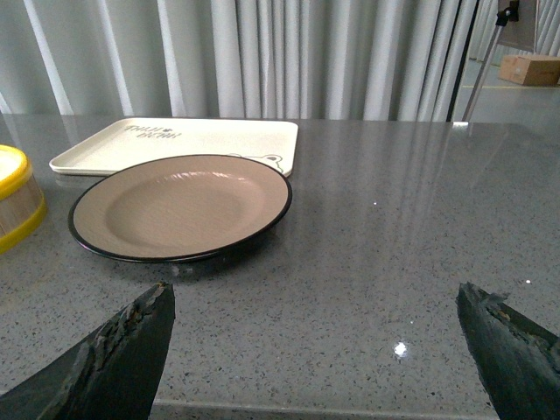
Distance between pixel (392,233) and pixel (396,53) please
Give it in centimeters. Best guess: 50.3 cm.
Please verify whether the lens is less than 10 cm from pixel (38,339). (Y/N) N
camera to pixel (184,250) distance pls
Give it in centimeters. Roughly 31.6 cm.
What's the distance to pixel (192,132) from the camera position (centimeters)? The camera is 69.5 cm from pixel (192,132).
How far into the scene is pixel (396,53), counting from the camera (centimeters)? Depth: 72.7 cm.
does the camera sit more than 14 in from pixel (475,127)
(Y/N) Y
